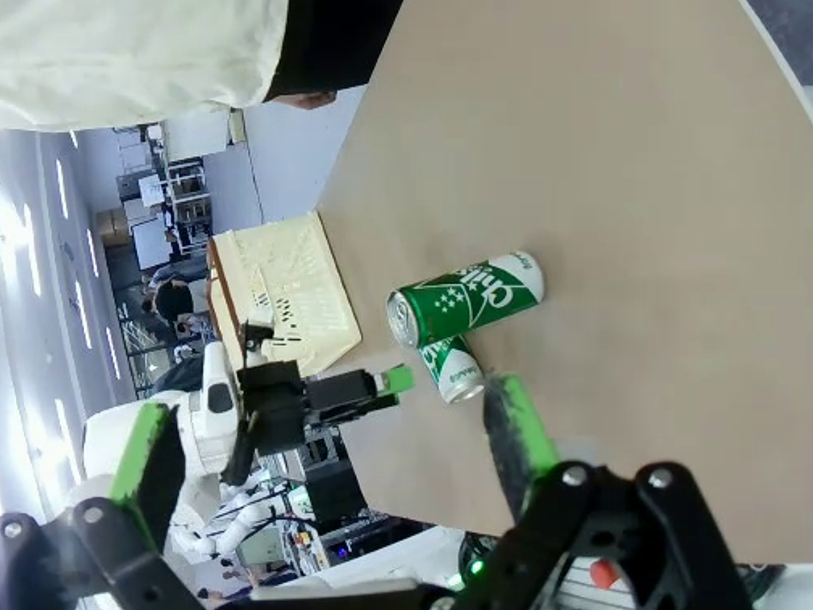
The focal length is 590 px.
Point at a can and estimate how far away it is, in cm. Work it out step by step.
Pixel: (455, 302)
Edges: (456, 271), (475, 327)
Apparent size = √((475 - 456)² + (327 - 271)²) = 59 px
Real size ≈ 4.9 cm
Depth = focal length × real size / apparent size = 590 × 4.9 / 59 = 49.0 cm
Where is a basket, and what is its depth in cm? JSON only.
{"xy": [271, 270], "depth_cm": 99.4}
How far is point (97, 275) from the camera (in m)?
5.32
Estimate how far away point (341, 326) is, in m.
0.99
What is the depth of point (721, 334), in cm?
32.2
